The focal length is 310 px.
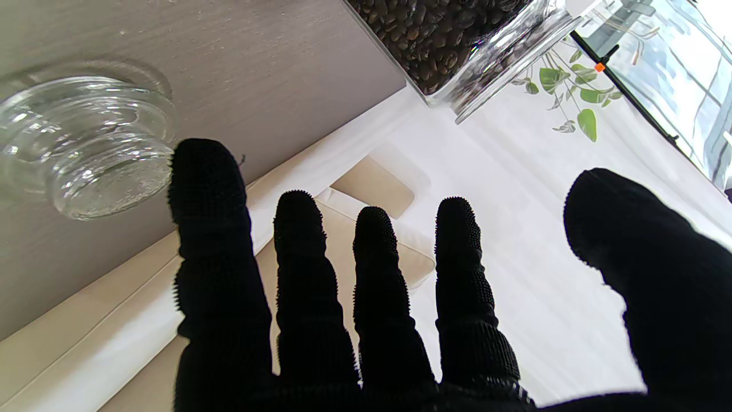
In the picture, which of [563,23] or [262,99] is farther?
[262,99]

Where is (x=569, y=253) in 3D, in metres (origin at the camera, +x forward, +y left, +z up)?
(0.593, -0.374, -0.097)

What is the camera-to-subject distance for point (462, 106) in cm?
20.0

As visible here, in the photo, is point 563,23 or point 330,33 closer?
point 563,23

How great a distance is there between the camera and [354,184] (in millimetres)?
528

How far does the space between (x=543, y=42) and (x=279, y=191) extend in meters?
0.384

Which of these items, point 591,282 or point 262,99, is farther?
point 591,282

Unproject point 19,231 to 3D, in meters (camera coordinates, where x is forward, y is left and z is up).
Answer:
(0.217, 0.251, -0.020)

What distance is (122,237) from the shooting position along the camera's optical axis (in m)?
0.333

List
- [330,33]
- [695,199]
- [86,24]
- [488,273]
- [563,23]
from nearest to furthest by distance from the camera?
[86,24]
[563,23]
[330,33]
[488,273]
[695,199]

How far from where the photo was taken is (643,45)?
130.3 cm

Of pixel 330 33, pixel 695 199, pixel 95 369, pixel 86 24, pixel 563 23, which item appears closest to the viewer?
pixel 86 24

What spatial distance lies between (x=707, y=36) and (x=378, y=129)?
2.035 m

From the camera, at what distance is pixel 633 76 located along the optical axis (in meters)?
1.187

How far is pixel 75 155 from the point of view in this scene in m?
0.155

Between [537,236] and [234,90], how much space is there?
0.563m

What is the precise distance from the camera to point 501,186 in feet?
2.021

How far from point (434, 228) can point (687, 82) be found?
60.73 inches

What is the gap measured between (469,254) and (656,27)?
77.78 inches

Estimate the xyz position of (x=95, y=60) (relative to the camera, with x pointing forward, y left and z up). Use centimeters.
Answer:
(15.5, 14.0, 7.2)

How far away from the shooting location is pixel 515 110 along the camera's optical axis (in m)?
0.725

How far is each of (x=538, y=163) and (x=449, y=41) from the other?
1.933 ft

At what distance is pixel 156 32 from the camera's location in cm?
16.7
